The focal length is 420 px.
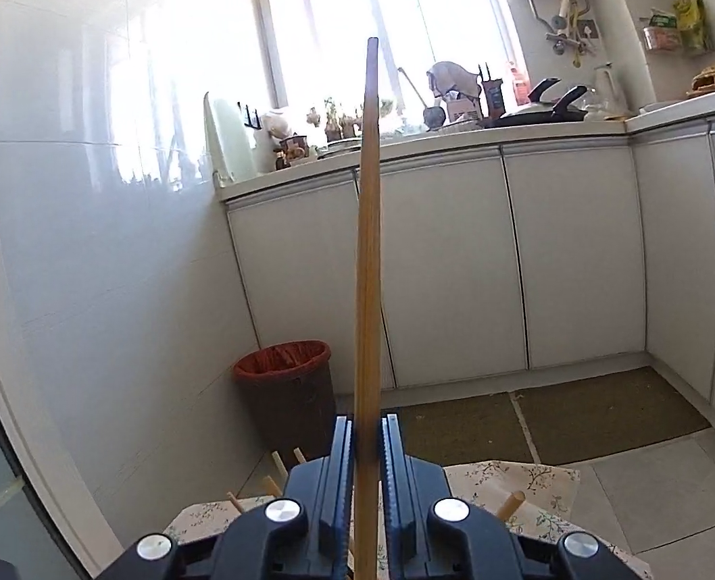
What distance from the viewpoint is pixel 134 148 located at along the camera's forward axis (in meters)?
0.800

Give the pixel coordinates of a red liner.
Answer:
(284, 360)

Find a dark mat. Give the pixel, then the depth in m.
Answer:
[598, 414], 0.956 m

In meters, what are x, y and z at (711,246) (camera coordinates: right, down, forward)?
(0.771, -0.118, 0.663)

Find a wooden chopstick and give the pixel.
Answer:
(366,259)

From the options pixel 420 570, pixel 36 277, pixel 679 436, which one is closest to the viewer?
pixel 420 570

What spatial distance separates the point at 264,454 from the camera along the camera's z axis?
45.22 inches

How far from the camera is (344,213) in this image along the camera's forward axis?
3.748 feet

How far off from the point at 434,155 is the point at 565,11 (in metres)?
1.031

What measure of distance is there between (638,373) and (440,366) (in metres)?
0.657

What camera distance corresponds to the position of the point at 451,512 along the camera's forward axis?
0.236 feet

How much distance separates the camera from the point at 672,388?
94.3 cm

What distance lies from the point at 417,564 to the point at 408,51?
192.3 cm

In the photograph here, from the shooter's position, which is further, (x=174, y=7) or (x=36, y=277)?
(x=174, y=7)

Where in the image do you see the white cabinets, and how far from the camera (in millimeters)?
(571,259), 1062 millimeters

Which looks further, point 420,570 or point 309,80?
point 309,80

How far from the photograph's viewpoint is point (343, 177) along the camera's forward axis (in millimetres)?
1119

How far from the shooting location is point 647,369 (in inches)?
42.60

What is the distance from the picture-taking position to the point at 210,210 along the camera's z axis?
44.09 inches

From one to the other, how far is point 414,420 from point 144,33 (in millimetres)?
1334

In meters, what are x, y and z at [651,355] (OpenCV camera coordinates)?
(0.925, 0.186, 1.062)
